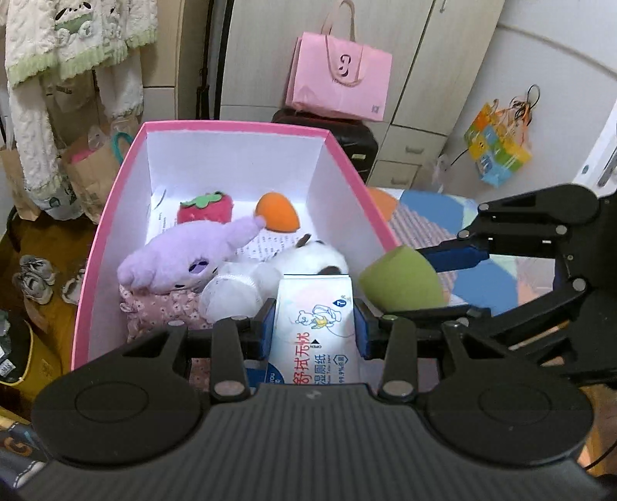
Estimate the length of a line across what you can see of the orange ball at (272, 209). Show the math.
True size: about 5.1 cm
Edge pixels: (262, 196), (292, 232)
Size in the image = sqrt((292 - 262)^2 + (232 - 196)^2) = 47 px
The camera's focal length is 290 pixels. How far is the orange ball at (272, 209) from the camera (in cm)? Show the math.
Distance = focal length * true size / size in the image = 290 * 5.1 / 47 = 31.5 cm
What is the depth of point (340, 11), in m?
0.718
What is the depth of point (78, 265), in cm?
84.1
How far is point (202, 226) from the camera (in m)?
0.186
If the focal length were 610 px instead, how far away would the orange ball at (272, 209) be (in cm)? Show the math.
Distance = focal length * true size / size in the image = 610 * 5.1 / 47 = 66.2 cm
